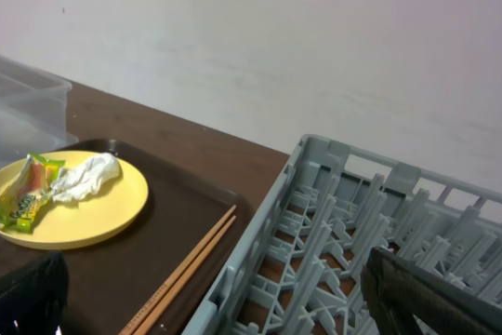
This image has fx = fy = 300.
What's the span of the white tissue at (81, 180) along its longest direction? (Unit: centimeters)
Judging from the image, the white tissue at (81, 180) is about 9.4 centimeters long.

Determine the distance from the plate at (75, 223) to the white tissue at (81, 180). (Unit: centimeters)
The estimated distance from the white tissue at (81, 180) to the plate at (75, 223) is 6.4 centimeters.

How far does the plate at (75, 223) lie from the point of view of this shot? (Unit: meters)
In this image, the depth of the plate at (75, 223) is roughly 0.334 meters.

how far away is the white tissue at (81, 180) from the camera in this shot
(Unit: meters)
Along the camera's viewing axis, the white tissue at (81, 180) is 0.378 meters out.

